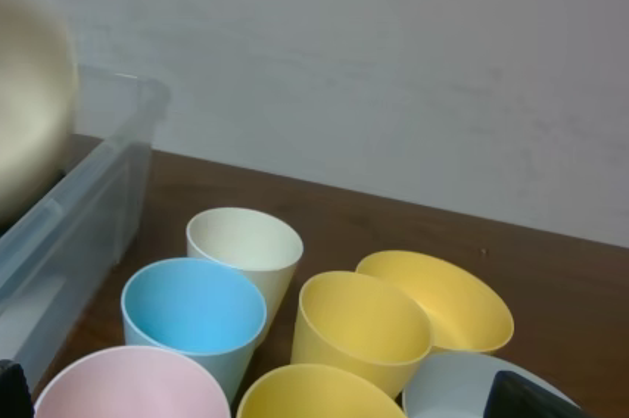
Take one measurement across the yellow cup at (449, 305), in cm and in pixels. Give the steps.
Physical size ~ 10.7 cm
Edge pixels: (396, 250), (493, 351)
Size in the image = sqrt((493 - 396)**2 + (351 - 250)**2) = 140 px
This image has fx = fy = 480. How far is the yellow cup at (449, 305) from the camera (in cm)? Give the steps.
Distance from the camera = focal length * physical size / size in the image = 480 * 10.7 / 140 = 36.7 cm
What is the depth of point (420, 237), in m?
0.536
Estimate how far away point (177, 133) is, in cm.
60.8
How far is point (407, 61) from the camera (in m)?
0.530
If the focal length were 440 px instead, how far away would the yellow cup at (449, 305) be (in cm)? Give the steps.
Distance from the camera = focal length * physical size / size in the image = 440 * 10.7 / 140 = 33.6 cm
